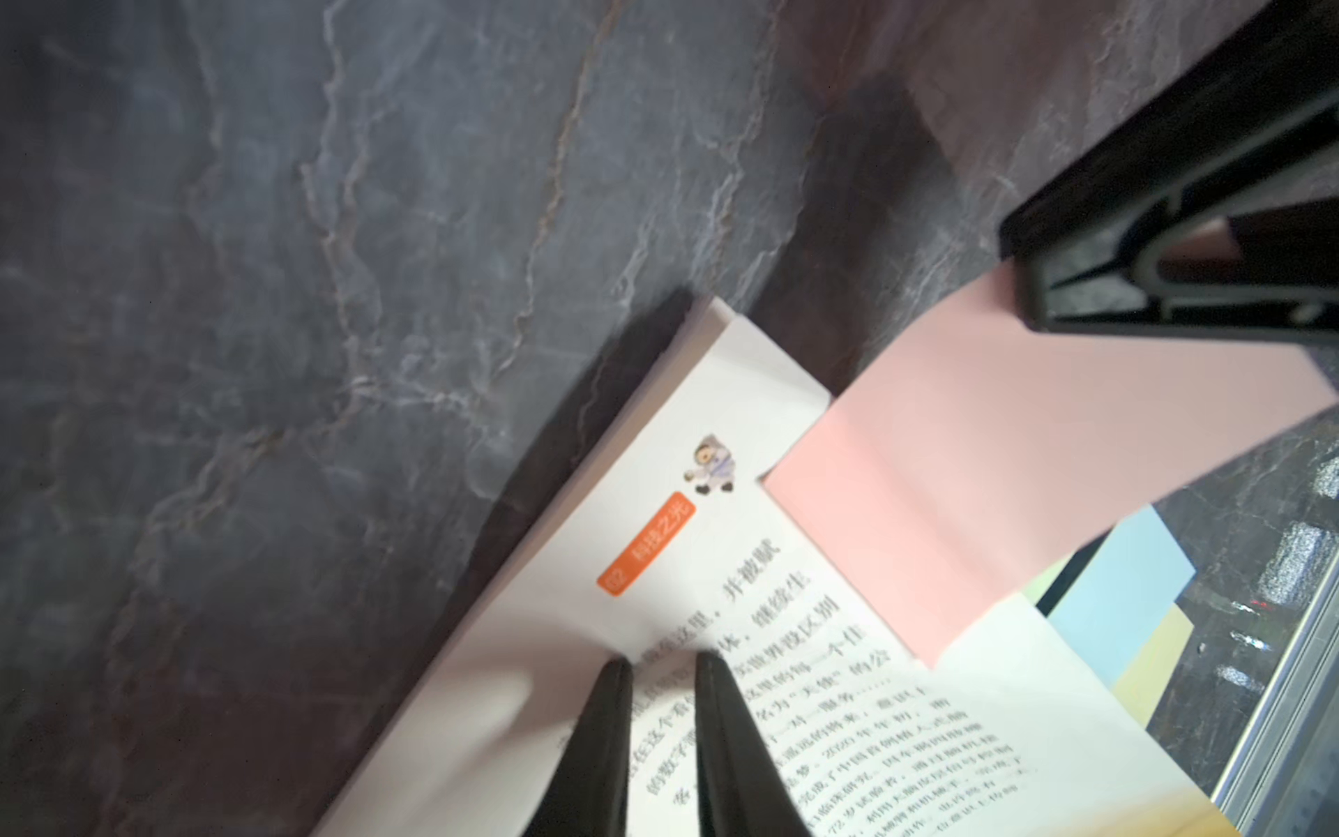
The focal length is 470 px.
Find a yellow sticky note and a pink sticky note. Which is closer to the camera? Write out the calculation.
Yellow sticky note: at (1141, 687), depth ≈ 18.0 cm
Pink sticky note: at (1001, 437), depth ≈ 8.4 cm
Comparison: 8.4 < 18.0
Answer: pink sticky note
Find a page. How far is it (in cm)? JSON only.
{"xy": [681, 565], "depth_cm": 9.4}
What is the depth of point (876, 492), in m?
0.10
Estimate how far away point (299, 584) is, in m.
0.08
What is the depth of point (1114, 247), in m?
0.07
